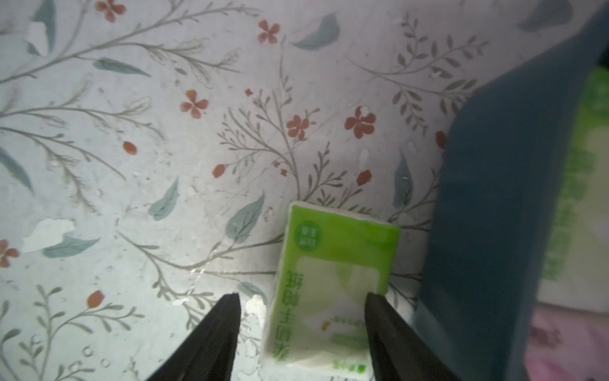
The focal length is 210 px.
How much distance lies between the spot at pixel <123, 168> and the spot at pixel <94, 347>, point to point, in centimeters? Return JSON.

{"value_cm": 10.0}

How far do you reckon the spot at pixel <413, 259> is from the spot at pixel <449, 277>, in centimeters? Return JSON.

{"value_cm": 2.8}

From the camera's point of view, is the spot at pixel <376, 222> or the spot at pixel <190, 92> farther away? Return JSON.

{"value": "spot at pixel <190, 92>"}

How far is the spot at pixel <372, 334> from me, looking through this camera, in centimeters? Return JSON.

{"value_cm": 8.9}

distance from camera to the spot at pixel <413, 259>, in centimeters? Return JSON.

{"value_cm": 12.8}

